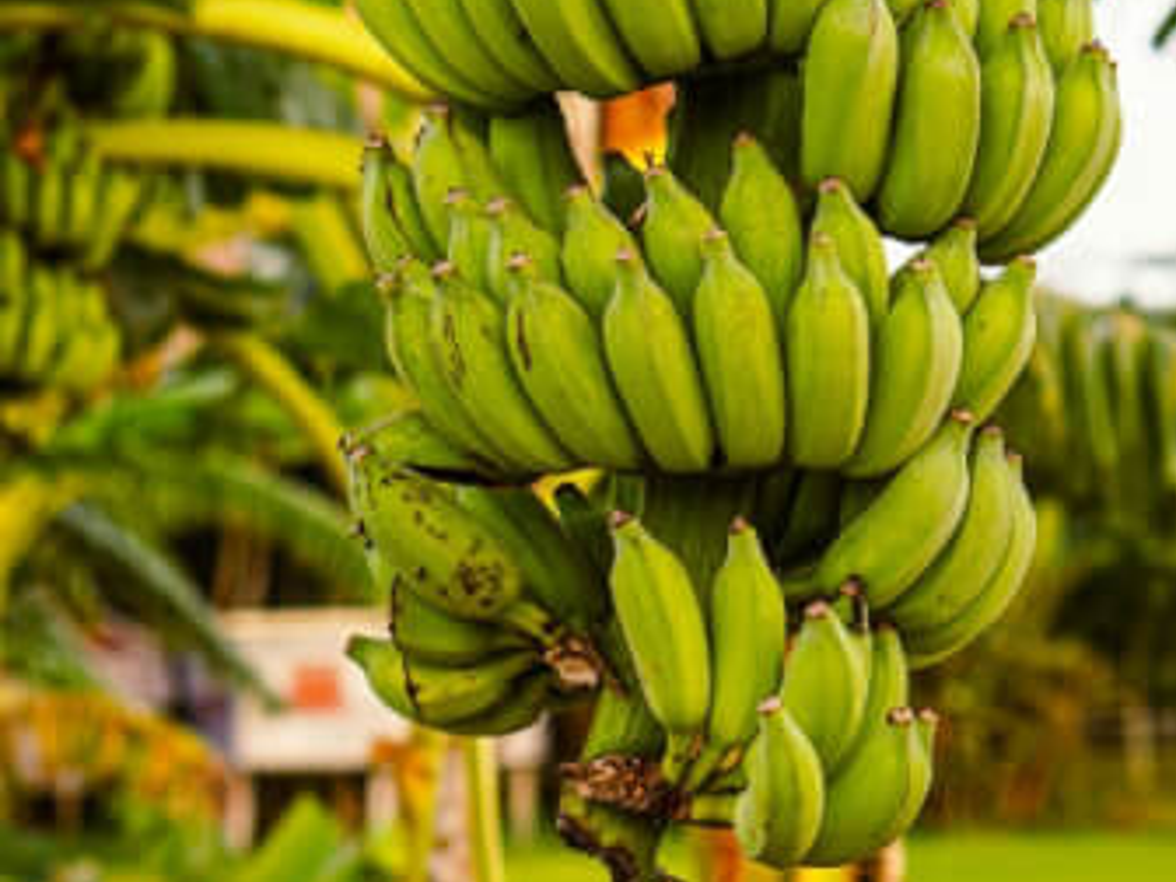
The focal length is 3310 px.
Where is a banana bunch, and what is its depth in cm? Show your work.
Pixel: (680, 320)
Endpoints: (386, 285), (1023, 355)
Apparent size = √((1023 - 386)² + (355 - 285)²) = 641 px
True size ≈ 27.7 cm
Depth = focal length · true size / apparent size = 3310 · 27.7 / 641 = 143.0 cm
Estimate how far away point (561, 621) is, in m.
1.486
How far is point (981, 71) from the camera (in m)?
1.501
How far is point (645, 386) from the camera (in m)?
1.407
